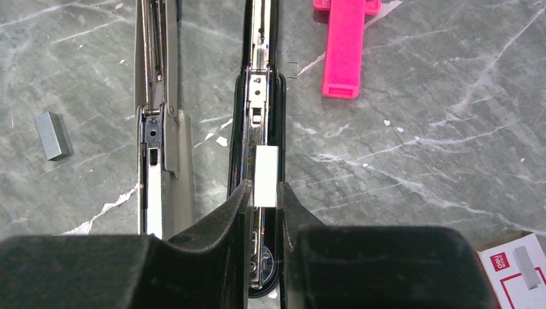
(1) Could you estimate how far the spot at pixel [422, 104] is from the camera?
Solution: 204 mm from the camera.
(2) What's the as-the-crow-flies distance from the spot at pixel [209, 37] to the spot at pixel [422, 104]?
Solution: Approximately 170 mm.
(3) Estimate the real-world distance between the spot at pixel [429, 120] and the spot at pixel [225, 107].
Solution: It's about 151 mm.
(4) What is the depth value of the spot at pixel [513, 48]?
Solution: Roughly 207 mm.
(5) what is distance of the spot at pixel [378, 214] to the camera
Solution: Depth: 195 mm.
(6) Depth reading at the spot at pixel [24, 147]?
Solution: Approximately 214 mm.
